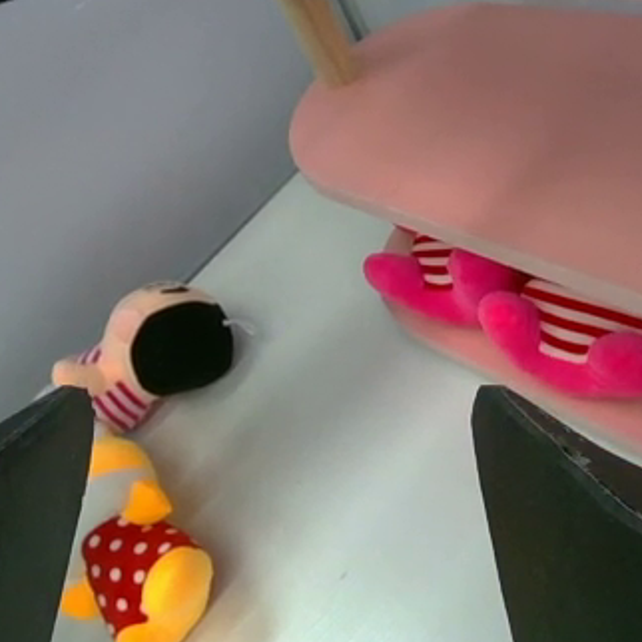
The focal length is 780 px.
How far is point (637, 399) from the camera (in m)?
0.485
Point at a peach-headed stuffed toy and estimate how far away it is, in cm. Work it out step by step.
Position in the image: (166, 343)
Endpoints: (110, 317), (182, 391)
Apparent span = √((182 - 110)² + (391 - 317)²) = 103 px
True span ≈ 8.7 cm
Distance from the camera = focal length × true span / apparent span = 780 × 8.7 / 103 = 65.9 cm
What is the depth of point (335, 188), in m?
0.477
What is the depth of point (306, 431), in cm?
61.7
